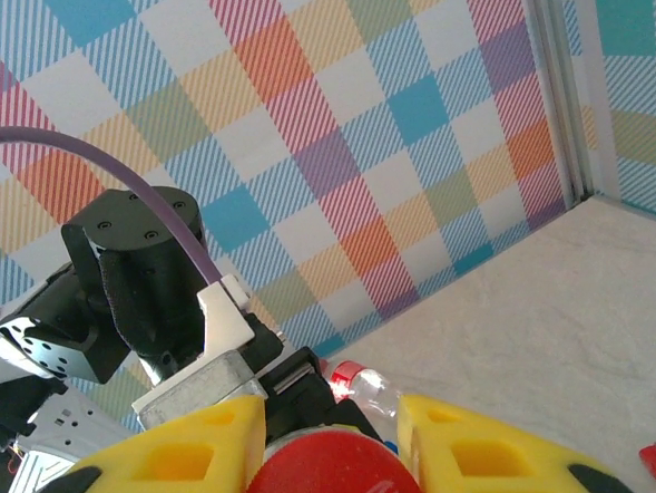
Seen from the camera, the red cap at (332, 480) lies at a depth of 63 mm.
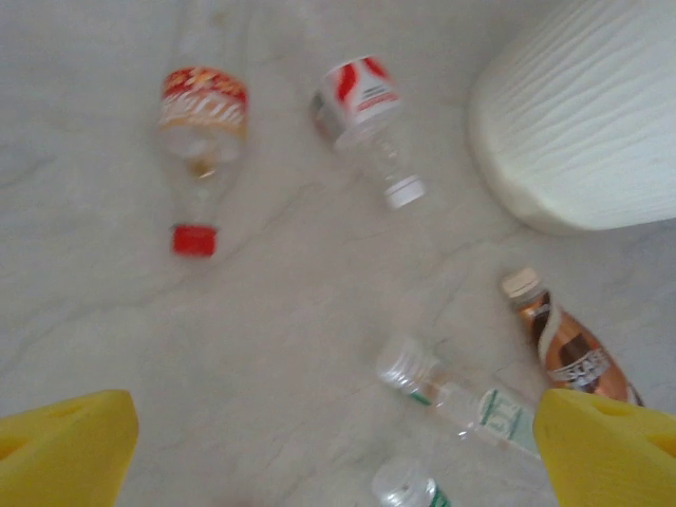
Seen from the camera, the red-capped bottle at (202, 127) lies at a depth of 280 mm.
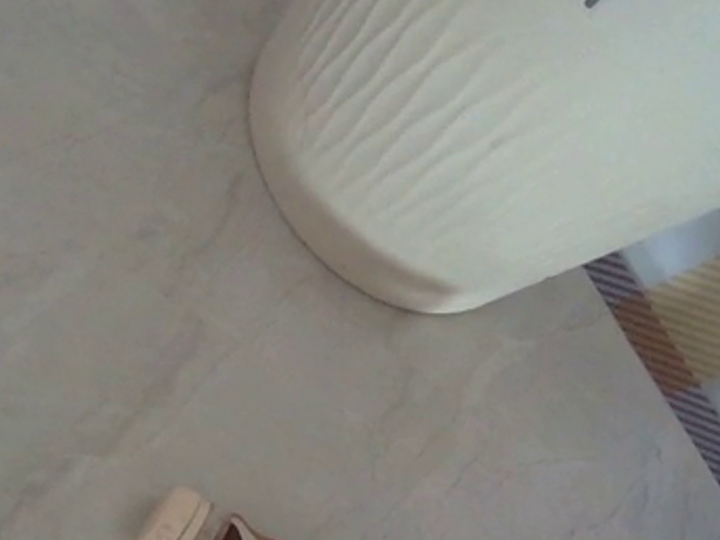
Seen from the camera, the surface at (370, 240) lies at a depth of 443 mm.
